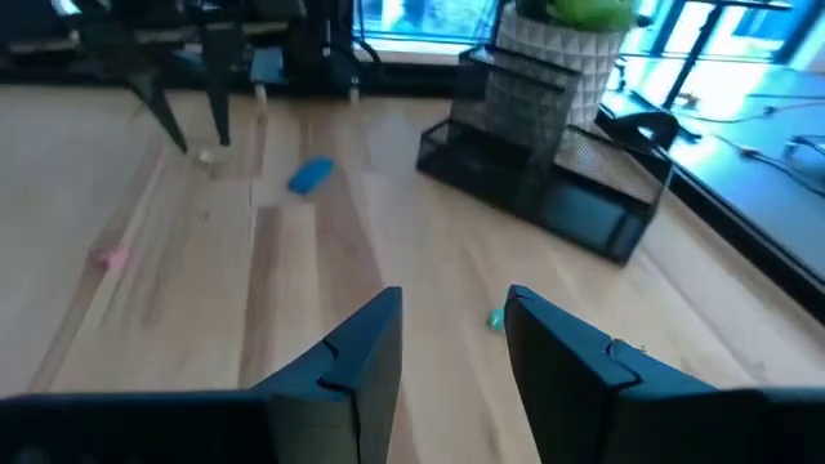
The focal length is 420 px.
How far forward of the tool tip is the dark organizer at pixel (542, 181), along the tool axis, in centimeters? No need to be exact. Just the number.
29
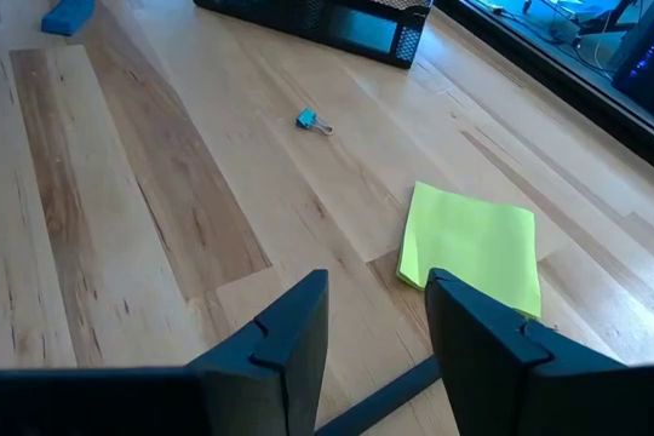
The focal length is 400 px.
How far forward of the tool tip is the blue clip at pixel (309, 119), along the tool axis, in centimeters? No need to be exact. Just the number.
18
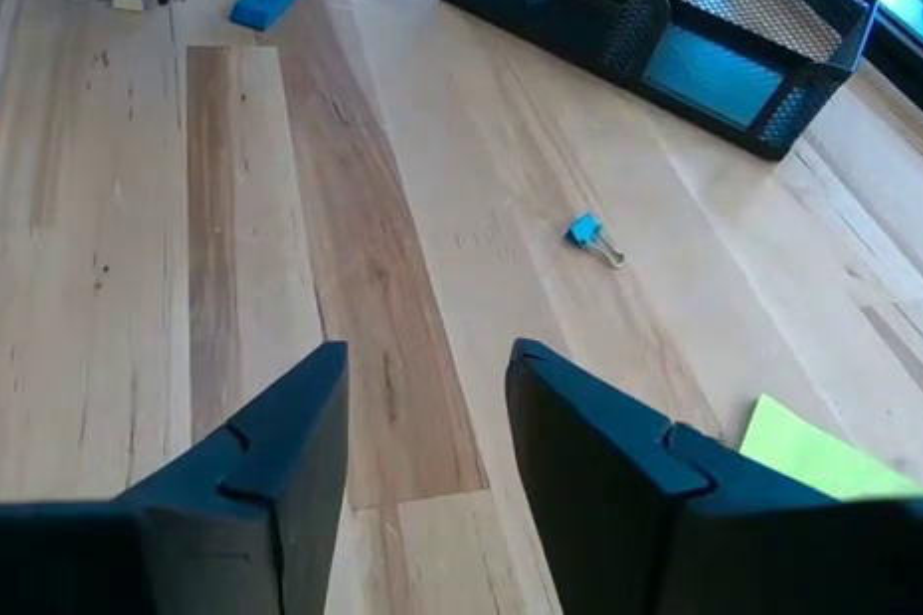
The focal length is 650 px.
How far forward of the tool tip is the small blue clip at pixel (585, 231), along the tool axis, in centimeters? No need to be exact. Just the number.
16
